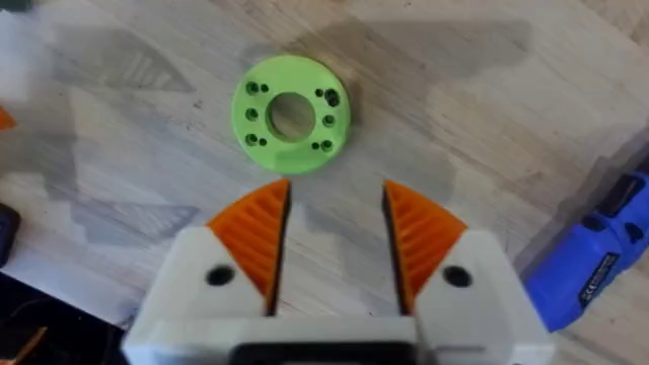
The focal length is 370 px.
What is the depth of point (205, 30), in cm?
27.2
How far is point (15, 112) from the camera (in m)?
0.298
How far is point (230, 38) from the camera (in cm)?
27.4
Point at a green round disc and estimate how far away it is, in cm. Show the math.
Position in the image: (287, 74)
Edges: (232, 115), (349, 115)
Span in pixels = 349 - 232 = 117 px
Actual span: about 8.6 cm
Distance = focal length * actual span / span in pixels = 370 * 8.6 / 117 = 27.2 cm
